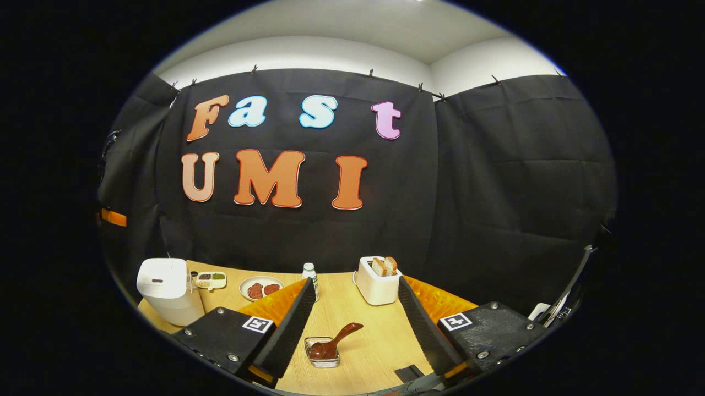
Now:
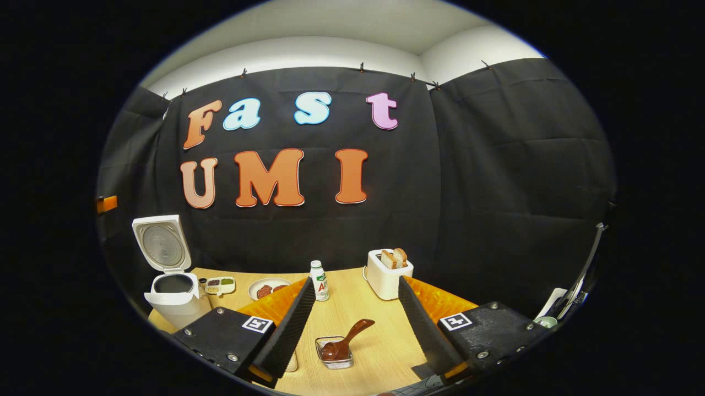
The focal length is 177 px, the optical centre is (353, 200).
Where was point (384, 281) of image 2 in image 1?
[373, 287]
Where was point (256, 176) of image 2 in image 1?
[257, 175]
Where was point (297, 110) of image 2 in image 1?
[303, 112]
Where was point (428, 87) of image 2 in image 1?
[434, 98]
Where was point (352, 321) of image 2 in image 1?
[341, 324]
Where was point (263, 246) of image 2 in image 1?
[257, 244]
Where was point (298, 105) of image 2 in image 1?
[304, 107]
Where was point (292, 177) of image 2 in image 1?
[291, 179]
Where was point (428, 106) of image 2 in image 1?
[432, 118]
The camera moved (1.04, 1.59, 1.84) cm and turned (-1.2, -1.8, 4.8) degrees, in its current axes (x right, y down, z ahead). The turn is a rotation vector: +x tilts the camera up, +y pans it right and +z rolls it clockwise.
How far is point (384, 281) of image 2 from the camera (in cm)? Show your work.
Match in image 1: (373, 287)
Lens distortion: too large to triangulate
Estimated depth ≈ 54.2 cm
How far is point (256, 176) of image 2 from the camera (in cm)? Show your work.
Match in image 1: (257, 175)
Lens distortion: too large to triangulate
Estimated depth ≈ 78.1 cm
